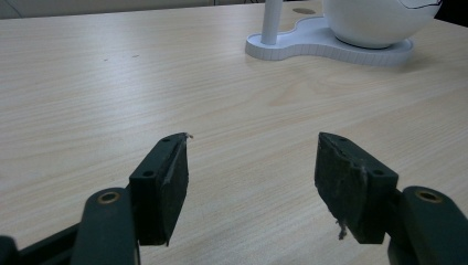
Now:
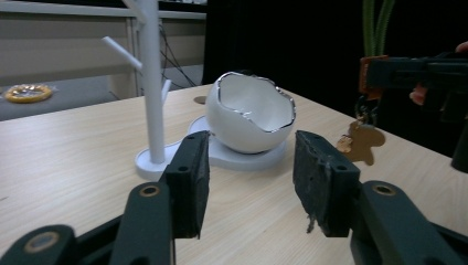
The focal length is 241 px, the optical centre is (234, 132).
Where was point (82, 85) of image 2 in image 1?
hidden
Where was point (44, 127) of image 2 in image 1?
[156, 18]
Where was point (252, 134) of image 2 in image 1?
[387, 8]
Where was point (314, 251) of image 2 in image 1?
[464, 136]
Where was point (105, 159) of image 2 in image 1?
[214, 42]
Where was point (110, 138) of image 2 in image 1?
[215, 29]
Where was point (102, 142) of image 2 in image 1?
[208, 31]
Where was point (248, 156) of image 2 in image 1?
[368, 49]
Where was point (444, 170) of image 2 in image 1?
out of view
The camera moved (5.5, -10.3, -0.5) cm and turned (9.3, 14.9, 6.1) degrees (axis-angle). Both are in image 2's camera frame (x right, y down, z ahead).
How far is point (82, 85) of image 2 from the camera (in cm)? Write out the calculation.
Same point in image 1: hidden, so can't triangulate
Estimated depth ≈ 213.7 cm
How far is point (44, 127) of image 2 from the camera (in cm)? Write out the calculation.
Same point in image 1: (156, 18)
Lens distortion: small
Without the rotation = (156, 18) rotated by (-9.3, -14.9, -6.1) degrees = (75, 64)
Disparity in y = 64 − 127 = -63 px
Pixels from centre = 64 − 132 = -68 px
Depth = (focal length × move down − pixels from centre × move ahead) ÷ disparity = (241 × (-10.3) − (-68) × (-0.5)) ÷ (-63) = (-2482.3 − 34) ÷ (-63) = -2516.3 ÷ (-63) = 39.9 cm
